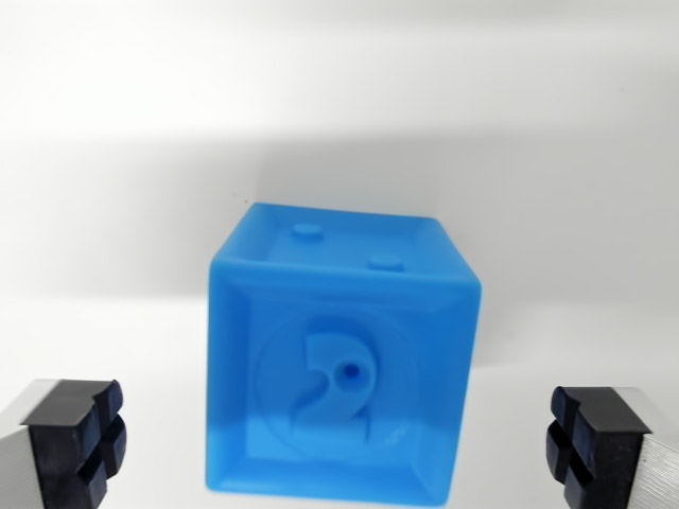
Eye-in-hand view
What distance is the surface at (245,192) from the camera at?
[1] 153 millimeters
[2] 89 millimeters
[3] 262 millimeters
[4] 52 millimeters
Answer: [1] 153 millimeters
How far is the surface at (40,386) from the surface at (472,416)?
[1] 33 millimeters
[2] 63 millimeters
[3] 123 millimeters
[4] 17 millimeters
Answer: [3] 123 millimeters
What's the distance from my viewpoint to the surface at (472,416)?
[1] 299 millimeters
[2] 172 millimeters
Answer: [2] 172 millimeters
